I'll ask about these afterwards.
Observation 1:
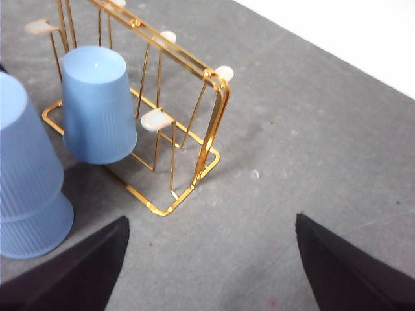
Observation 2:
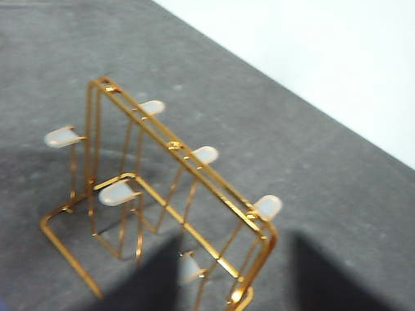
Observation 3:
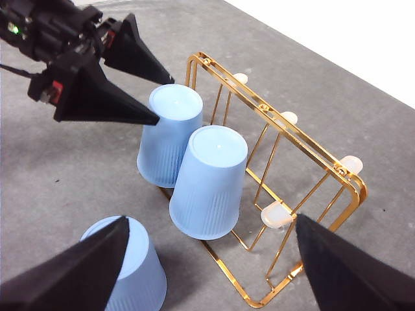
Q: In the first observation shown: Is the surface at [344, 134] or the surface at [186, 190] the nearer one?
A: the surface at [186, 190]
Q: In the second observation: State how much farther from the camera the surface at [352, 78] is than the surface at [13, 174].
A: 19.6 centimetres
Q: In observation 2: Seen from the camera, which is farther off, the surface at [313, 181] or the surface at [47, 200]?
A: the surface at [313, 181]
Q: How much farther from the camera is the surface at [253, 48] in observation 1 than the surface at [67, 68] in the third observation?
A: 38.6 centimetres
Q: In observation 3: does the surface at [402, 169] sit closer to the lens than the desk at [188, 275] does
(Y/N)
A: N
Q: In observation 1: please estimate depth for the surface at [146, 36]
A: 27.9 centimetres
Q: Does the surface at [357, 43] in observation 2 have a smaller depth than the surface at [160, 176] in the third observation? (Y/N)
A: N
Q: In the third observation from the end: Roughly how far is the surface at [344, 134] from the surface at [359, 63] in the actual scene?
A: 22.8 centimetres
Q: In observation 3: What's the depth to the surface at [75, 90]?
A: 23.2 centimetres
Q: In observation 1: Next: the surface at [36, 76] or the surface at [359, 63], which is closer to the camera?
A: the surface at [36, 76]
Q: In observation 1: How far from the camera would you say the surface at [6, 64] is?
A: 44.5 centimetres
